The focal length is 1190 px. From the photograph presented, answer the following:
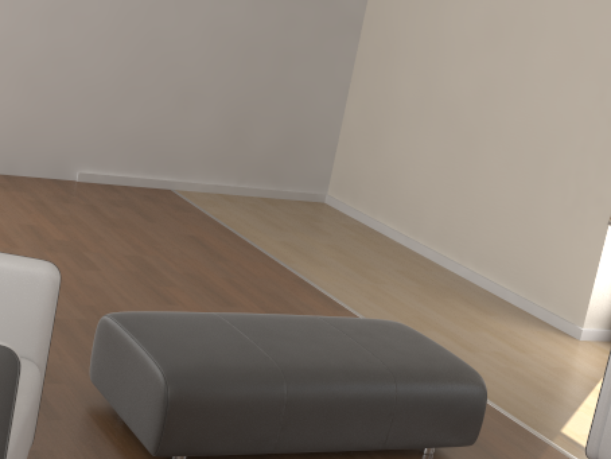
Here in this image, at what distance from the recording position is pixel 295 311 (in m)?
5.80

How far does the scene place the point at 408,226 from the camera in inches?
305

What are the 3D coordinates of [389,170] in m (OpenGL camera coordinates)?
(0.56, 0.40, -7.96)

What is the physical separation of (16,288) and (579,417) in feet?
8.88

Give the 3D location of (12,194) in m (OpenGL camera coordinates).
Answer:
(-1.72, 0.20, -6.93)

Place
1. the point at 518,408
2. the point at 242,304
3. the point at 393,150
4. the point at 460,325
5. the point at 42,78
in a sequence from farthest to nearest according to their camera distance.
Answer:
the point at 393,150 → the point at 42,78 → the point at 460,325 → the point at 242,304 → the point at 518,408

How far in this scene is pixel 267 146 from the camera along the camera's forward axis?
825 cm

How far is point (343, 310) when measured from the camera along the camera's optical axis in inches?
236

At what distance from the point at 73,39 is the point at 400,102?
2173 mm

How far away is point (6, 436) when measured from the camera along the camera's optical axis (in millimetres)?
2782

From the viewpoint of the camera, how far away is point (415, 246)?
7636 millimetres

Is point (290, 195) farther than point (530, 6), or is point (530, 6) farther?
point (290, 195)

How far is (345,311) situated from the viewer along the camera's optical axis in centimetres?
598

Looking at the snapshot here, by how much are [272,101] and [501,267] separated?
2126mm

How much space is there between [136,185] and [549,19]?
9.41 ft

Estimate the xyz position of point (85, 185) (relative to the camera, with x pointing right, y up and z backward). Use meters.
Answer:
(-1.41, 0.28, -7.57)

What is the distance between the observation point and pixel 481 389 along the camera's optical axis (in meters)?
4.33

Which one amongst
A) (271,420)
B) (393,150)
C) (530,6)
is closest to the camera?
(271,420)

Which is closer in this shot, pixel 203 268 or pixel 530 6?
pixel 203 268

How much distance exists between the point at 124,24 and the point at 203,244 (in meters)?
1.68

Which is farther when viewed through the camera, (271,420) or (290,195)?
(290,195)

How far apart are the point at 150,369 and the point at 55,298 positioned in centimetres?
48

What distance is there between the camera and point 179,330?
408cm
